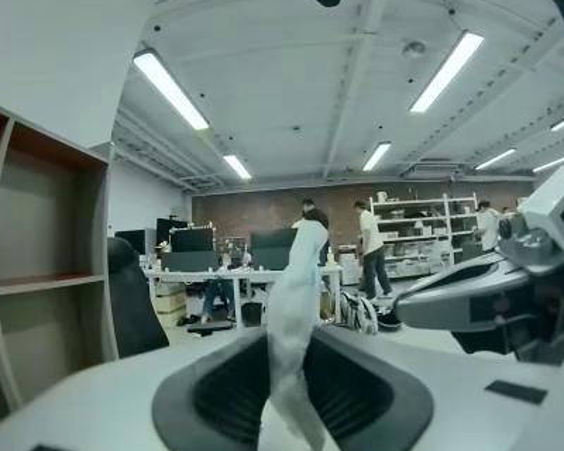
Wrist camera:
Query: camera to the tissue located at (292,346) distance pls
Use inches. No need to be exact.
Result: Looks like 4 in.
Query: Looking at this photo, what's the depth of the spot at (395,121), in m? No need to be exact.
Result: Approximately 3.01 m.
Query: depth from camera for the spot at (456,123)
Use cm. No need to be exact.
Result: Around 269 cm.
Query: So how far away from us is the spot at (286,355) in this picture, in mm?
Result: 95 mm.
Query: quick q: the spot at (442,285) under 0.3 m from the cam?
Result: yes
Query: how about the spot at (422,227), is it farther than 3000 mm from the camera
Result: yes
